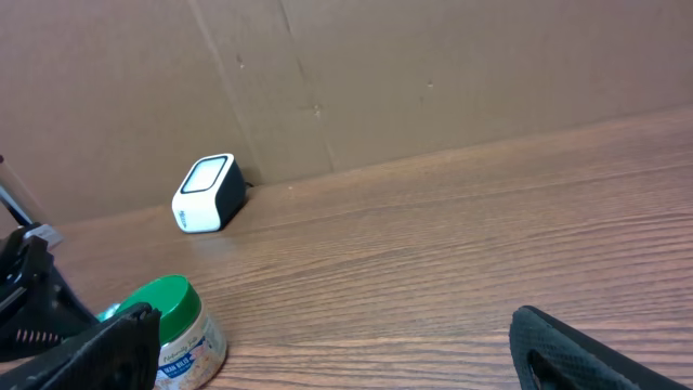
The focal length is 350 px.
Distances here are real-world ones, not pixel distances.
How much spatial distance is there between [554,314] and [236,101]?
1.840 feet

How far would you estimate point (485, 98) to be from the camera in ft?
1.80

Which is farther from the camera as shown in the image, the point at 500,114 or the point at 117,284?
the point at 500,114

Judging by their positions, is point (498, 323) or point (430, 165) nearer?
point (498, 323)

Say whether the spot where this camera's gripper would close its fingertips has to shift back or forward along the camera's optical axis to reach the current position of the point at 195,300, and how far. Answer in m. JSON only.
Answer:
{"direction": "forward", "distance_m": 0.206}

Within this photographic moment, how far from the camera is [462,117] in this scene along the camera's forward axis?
57.0 cm

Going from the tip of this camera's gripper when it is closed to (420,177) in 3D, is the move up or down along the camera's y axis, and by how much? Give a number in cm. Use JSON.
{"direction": "up", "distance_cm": 6.0}

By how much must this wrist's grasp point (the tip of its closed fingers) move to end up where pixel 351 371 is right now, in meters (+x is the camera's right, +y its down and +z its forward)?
(0.007, 0.108, 0.187)

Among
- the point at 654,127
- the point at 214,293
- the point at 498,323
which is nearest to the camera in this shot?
the point at 498,323

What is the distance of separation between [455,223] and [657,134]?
12.29 inches

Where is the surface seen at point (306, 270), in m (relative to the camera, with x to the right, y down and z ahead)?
(-0.043, 0.090, 0.415)

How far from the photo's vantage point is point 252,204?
626mm

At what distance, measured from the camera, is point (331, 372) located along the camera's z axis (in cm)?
28.6

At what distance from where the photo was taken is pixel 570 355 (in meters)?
0.07

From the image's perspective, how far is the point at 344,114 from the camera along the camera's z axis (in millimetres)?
600

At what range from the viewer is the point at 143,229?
66.7 cm

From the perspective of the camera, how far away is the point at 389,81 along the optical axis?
56.1cm

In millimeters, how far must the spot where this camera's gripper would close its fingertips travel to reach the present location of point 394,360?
213

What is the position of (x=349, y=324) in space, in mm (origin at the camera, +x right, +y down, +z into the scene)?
(5, 121, 325)

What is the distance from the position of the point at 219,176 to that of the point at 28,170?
588 millimetres

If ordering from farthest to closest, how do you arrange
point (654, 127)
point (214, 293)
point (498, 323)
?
point (654, 127) > point (214, 293) > point (498, 323)

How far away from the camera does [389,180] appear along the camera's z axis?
0.56 m

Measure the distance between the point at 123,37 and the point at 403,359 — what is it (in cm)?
66.8

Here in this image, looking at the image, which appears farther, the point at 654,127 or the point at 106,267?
the point at 106,267

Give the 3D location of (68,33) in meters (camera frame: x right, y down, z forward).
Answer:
(-0.486, -0.284, 0.616)

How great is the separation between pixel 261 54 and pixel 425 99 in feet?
0.91

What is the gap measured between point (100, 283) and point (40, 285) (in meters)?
0.28
